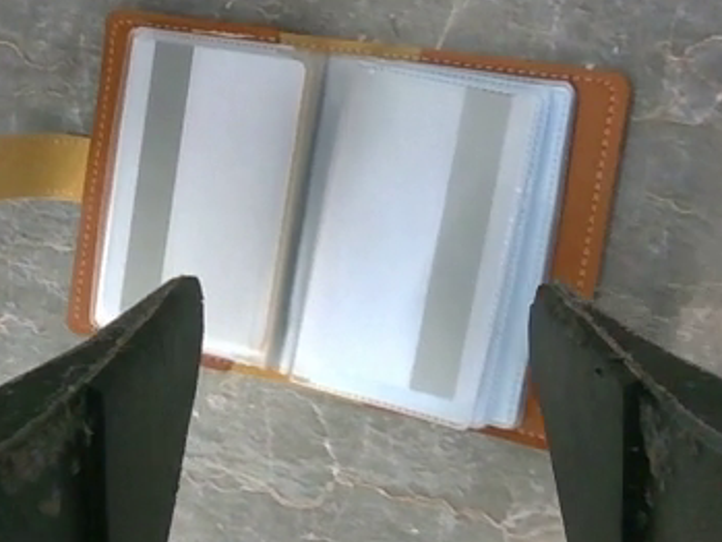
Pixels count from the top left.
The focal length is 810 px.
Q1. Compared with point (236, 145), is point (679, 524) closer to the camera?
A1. Yes

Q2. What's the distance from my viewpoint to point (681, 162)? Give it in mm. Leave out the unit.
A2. 213

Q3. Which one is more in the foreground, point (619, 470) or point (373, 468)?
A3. point (619, 470)

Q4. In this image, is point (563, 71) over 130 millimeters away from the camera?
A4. Yes

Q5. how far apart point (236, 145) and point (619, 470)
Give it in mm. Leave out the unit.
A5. 165

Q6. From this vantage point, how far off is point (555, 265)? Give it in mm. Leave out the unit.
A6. 218

